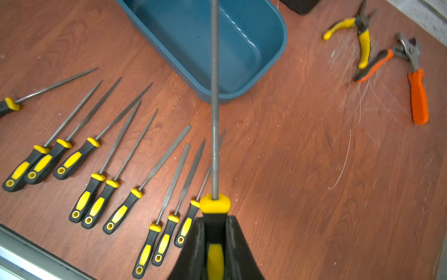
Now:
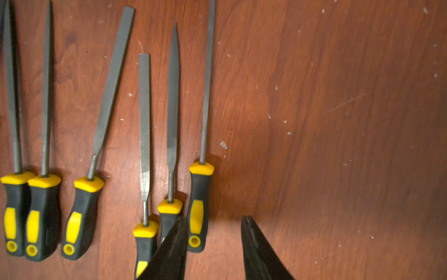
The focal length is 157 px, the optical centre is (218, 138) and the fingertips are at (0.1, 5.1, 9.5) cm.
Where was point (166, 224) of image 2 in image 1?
[169, 226]
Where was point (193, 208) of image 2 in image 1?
[186, 221]
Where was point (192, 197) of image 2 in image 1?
[187, 216]
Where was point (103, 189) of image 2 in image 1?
[140, 198]
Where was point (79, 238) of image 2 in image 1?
[119, 221]
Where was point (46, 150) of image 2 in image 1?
[122, 168]
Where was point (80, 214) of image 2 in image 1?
[126, 208]
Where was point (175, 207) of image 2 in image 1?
[177, 219]
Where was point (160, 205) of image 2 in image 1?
[169, 215]
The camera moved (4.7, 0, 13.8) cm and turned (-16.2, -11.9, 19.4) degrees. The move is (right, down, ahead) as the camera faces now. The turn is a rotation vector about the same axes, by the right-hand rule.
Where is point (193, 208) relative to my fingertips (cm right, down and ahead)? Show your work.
Match in image 1: (186, 221)
Lens distortion: small, but non-square pixels can throw off triangulation
Depth ≈ 10.8 cm
Right of the camera ≈ -1.8 cm
Down from the camera ≈ 4.4 cm
Offset = (right, down, depth) − fingertips = (-1.8, 4.4, 10.8) − (0.1, 5.1, 9.5) = (-1.9, -0.7, 1.3) cm
Would the fingertips close on that exact spot? maybe
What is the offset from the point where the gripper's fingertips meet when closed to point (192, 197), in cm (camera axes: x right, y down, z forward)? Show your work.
Match in image 1: (187, 216)
Lens distortion: small, but non-square pixels can throw off triangulation
Depth ≈ 10.8 cm
Right of the camera ≈ -1.8 cm
Down from the camera ≈ 3.8 cm
Offset = (right, down, depth) − fingertips = (-1.8, 3.8, 10.8) − (0.1, 5.1, 9.5) = (-1.9, -1.3, 1.3) cm
Would the fingertips close on that exact spot? no
